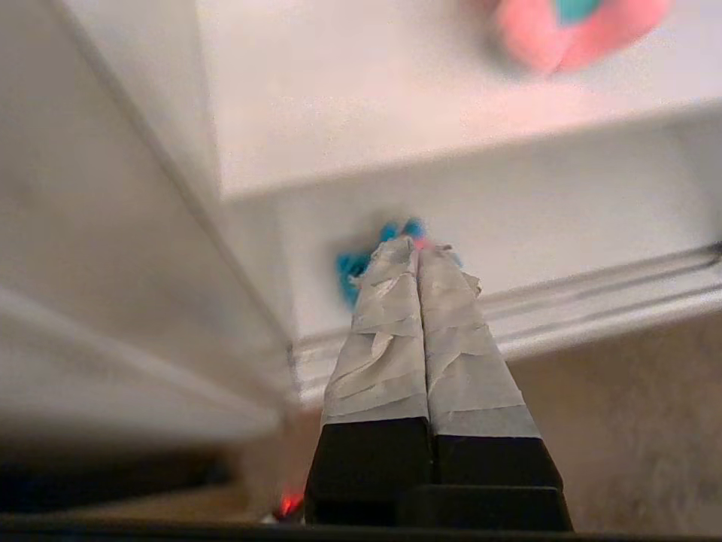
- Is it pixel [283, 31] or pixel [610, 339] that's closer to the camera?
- Pixel [283, 31] is closer.
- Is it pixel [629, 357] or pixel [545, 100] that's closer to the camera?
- Pixel [545, 100] is closer.
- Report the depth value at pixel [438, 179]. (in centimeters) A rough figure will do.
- About 91 cm.
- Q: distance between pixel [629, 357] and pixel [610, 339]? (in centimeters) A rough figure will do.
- Close to 8 cm.
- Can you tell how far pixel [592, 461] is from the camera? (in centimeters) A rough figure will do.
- About 79 cm.
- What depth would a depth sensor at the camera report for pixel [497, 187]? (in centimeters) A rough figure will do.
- It's roughly 90 cm from the lens.
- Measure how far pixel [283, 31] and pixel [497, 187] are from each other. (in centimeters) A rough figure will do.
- Roughly 57 cm.
